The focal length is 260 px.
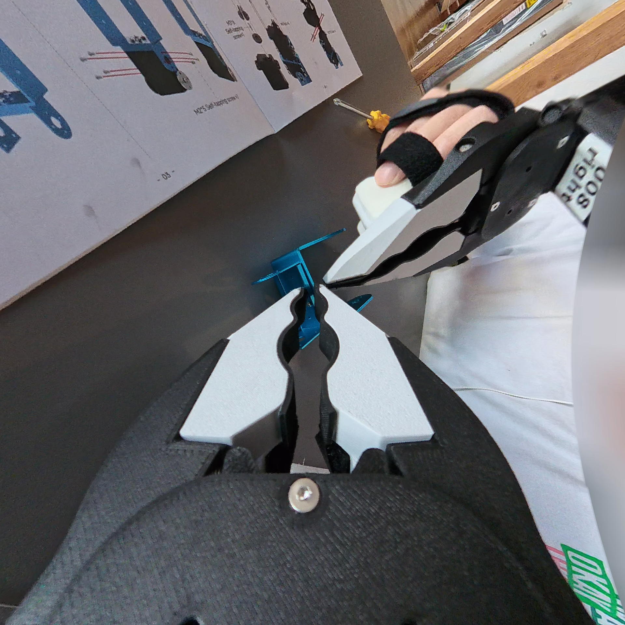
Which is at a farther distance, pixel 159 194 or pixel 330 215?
pixel 330 215

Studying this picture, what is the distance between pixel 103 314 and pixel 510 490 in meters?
0.136

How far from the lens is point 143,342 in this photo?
11.0 centimetres

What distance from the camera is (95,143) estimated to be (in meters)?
0.105

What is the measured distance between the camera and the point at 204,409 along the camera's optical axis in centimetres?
7.1

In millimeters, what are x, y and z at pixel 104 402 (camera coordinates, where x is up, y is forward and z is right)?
(-34, 98, -78)

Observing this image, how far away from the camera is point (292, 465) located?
0.499ft

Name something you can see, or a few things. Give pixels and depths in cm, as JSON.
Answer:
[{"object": "dark table", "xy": [135, 304], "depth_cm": 11.1}, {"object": "yellow-handled screwdriver", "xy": [377, 120], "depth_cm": 29.5}, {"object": "folded bracket", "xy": [291, 267], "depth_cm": 14.4}, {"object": "instruction sheet", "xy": [118, 135], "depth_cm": 11.1}]

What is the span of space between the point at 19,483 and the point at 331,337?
0.356 feet

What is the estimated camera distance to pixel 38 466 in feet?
0.277

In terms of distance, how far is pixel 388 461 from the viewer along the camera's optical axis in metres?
0.060

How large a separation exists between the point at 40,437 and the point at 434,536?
0.384ft

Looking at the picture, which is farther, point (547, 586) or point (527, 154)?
point (527, 154)

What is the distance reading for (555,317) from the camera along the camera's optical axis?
22.8 cm

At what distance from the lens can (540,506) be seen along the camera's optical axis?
180 millimetres

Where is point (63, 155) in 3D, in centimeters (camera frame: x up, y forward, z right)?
(5.9, 9.9, -9.4)

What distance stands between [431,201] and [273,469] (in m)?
0.166

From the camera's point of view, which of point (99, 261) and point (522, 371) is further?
point (522, 371)
